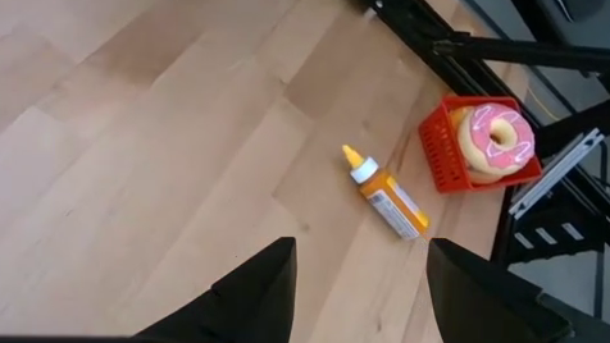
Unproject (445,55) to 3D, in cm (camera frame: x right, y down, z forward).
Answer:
(18.9, -15.6, 55.3)

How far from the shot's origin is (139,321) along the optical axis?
297mm

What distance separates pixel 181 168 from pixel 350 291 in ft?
0.63

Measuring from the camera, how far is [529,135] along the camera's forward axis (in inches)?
17.50

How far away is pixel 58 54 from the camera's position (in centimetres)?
33.0

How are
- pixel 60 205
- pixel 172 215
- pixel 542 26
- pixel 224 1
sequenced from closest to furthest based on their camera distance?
pixel 60 205 < pixel 172 215 < pixel 224 1 < pixel 542 26

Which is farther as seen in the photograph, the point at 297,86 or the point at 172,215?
the point at 297,86

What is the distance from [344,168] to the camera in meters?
0.43

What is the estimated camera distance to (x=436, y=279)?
9.7 centimetres

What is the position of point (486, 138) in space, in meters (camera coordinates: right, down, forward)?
(0.195, -0.035, 0.439)

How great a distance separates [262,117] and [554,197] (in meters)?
0.51

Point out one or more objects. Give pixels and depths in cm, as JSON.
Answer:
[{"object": "donut", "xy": [495, 140], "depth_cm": 45.2}]

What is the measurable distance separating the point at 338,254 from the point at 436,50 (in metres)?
0.31

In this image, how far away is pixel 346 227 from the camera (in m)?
0.41

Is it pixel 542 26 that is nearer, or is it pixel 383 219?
pixel 383 219

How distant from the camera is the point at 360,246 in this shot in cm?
41.4

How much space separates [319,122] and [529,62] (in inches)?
11.09

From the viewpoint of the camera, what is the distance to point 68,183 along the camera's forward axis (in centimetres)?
30.4
